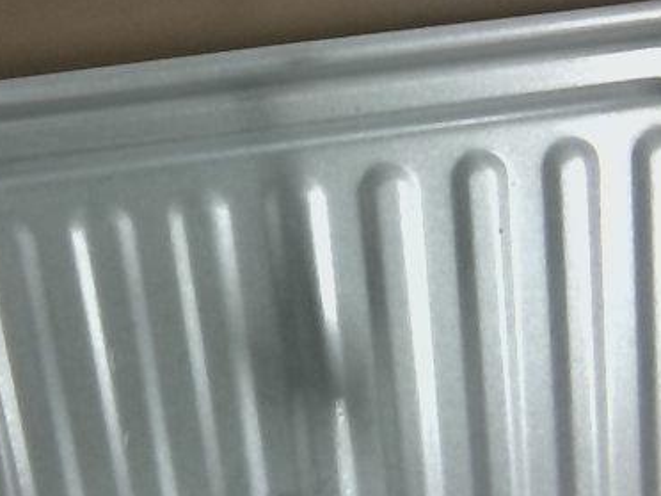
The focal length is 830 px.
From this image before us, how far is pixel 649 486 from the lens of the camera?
20.3cm

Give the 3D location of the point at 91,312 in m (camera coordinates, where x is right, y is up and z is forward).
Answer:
(-0.051, -0.014, 0.174)

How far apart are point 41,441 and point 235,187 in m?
0.07

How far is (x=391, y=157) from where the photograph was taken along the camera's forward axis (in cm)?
17.7

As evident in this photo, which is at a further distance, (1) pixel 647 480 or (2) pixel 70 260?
(1) pixel 647 480

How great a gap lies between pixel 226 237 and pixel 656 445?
0.11 meters

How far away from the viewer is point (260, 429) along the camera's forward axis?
185 mm

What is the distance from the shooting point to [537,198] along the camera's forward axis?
0.18 m

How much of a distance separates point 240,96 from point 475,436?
0.309 ft

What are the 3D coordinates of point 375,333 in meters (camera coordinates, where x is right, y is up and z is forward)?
(0.010, -0.019, 0.185)

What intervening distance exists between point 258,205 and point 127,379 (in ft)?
0.16

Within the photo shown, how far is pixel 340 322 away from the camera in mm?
183

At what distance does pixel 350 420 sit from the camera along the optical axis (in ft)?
0.62

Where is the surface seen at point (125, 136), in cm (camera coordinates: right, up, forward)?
(-4.2, 2.3, 16.8)

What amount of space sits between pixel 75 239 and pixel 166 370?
0.04m

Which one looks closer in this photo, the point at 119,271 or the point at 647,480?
the point at 119,271

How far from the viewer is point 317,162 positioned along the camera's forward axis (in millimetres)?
175

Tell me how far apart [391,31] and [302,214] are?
43 mm

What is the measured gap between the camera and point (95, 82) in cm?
16.1

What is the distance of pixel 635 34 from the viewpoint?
0.18 metres

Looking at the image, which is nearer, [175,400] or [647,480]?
[175,400]
